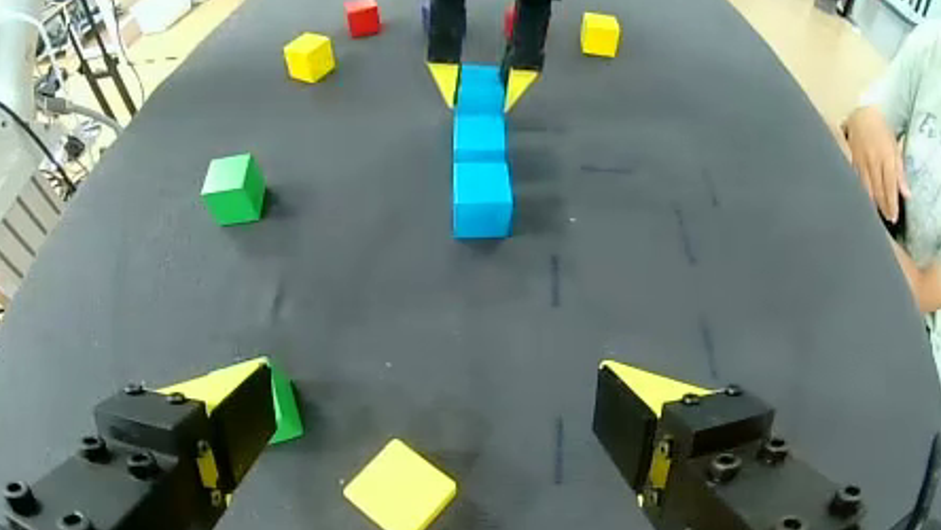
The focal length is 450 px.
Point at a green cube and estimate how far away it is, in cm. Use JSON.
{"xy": [236, 189], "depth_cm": 23.8}
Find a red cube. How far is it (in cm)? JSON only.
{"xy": [363, 13], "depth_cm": 39.6}
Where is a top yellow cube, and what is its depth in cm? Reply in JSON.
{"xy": [598, 26], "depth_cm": 35.9}
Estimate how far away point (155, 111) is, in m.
0.35
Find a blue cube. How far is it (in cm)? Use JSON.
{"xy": [482, 200], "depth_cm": 22.7}
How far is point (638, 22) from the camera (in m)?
0.43
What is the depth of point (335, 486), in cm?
16.1
